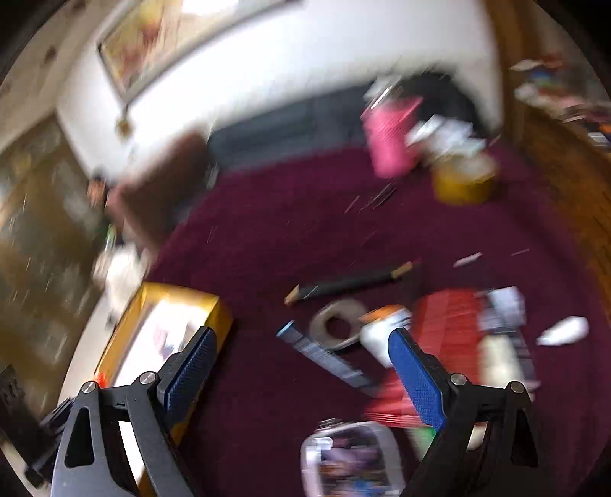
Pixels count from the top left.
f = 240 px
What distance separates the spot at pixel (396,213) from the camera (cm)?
About 36.0 centimetres from the camera.
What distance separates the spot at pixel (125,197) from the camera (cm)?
About 106.1 centimetres from the camera.
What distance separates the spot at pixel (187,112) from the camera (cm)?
About 150.9 centimetres from the camera.
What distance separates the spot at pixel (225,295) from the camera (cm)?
About 36.5 centimetres from the camera.
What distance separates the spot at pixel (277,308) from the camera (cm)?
About 31.4 centimetres from the camera.
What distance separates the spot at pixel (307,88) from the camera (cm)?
About 128.4 centimetres from the camera.
